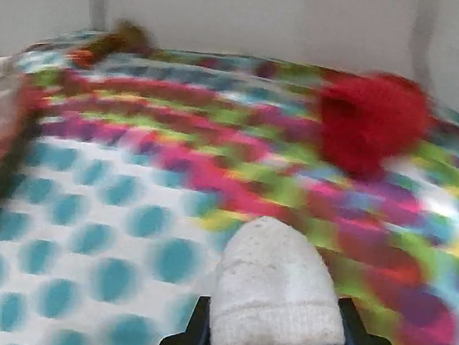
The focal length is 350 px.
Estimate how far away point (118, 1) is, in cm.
33.3
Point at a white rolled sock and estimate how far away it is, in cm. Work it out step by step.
Location: (276, 316)
Edges: (210, 337), (343, 325)
Apparent size = √((343 − 210)² + (337 − 325)²) = 134 px
Actual size ≈ 3.9 cm
Depth = focal length × actual size ÷ apparent size = 350 × 3.9 ÷ 134 = 10.2 cm
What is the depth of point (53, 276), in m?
0.164
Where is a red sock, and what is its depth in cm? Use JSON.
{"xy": [365, 124], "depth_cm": 18.2}
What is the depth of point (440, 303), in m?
0.150
